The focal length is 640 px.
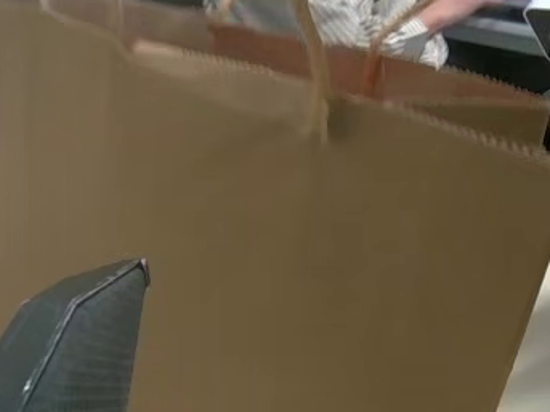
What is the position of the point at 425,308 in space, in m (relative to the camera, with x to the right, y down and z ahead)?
(0.041, 0.028, 0.170)

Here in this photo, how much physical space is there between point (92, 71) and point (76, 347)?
14.6cm

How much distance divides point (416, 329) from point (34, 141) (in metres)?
0.141

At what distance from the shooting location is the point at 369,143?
166 millimetres

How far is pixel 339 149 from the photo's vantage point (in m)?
0.170

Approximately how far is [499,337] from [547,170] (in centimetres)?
4.6

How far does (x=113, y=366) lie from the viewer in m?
0.083

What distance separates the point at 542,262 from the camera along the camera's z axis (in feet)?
0.512

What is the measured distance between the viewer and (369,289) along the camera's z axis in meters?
0.175

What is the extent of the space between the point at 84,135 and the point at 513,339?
0.475ft

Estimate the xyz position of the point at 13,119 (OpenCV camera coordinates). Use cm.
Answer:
(-9.0, -3.0, 22.1)

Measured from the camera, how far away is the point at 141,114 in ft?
0.641

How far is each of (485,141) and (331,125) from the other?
4.0cm

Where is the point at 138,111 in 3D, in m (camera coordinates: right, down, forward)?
(-0.041, -0.029, 0.196)

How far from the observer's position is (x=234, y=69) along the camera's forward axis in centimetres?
17.8

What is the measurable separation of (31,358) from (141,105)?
0.137 m

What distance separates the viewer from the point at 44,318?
2.88 inches

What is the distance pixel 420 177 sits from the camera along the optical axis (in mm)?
162
